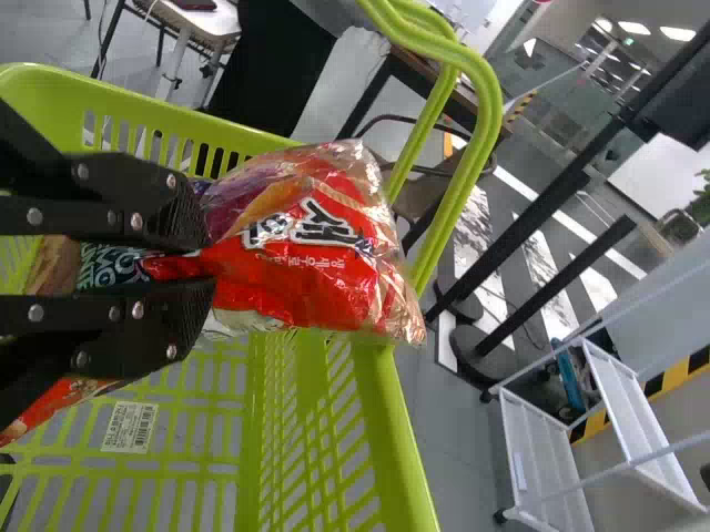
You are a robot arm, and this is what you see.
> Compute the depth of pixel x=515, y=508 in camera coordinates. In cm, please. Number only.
140.3
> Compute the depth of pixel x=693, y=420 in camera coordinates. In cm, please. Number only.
148.0
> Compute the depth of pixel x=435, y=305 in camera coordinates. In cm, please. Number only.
202.2
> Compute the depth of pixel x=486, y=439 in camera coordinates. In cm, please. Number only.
170.1
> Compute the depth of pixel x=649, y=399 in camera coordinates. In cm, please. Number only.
165.2
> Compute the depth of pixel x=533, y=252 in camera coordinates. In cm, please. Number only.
366.8
